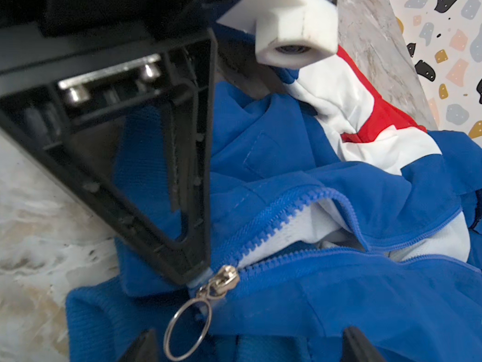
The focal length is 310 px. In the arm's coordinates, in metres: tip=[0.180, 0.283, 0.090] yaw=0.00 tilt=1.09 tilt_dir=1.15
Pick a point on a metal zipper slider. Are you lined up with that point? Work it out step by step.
Metal zipper slider: at (222, 283)
Spot straight below the gripper: (173, 344)
Gap right in the picture ≈ 0.004 m
Gap up in the picture ≈ 0.019 m
Picture right, in the arm's axes = (cos(yaw), sin(yaw)) = (cos(0.00), sin(0.00)) = (1.000, 0.000)
Picture up, in the arm's axes = (-sin(yaw), cos(yaw)) = (0.000, 1.000)
Move = gap right × picture right + gap up × picture up = 0.004 × (1.000, 0.000) + 0.019 × (0.000, 1.000) = (0.004, 0.019) m
New position = tip + move = (0.180, 0.283) + (0.004, 0.019) = (0.184, 0.302) m
Distance to move = √(0.004² + 0.019²) = 0.019 m
Lined up (within 0.02 m)? 0.019 < 0.02, so yes
